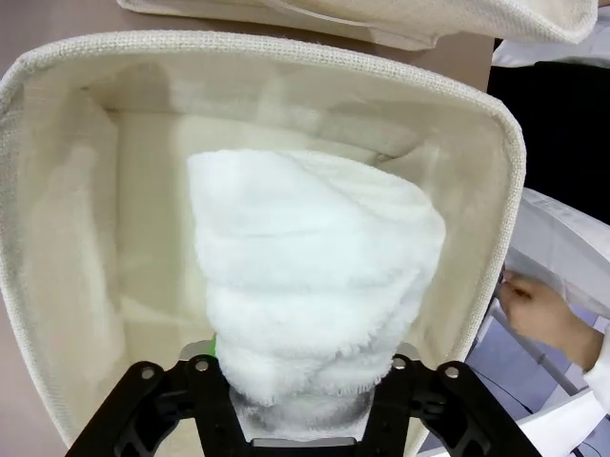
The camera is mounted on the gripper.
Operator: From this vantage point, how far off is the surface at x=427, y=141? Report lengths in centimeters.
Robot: 20.3 centimeters.
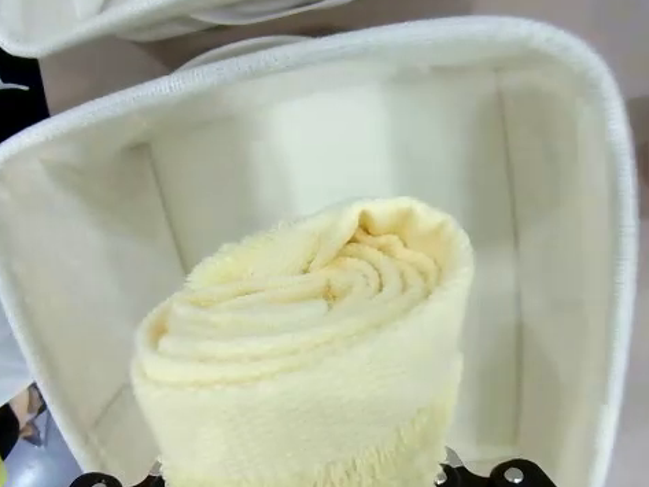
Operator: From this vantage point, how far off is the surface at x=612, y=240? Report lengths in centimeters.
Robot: 13.0 centimeters.
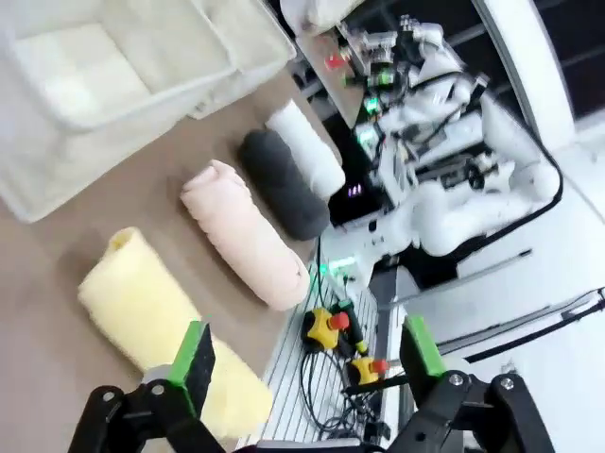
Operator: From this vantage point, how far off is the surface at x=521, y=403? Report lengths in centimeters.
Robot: 8.0 centimeters.
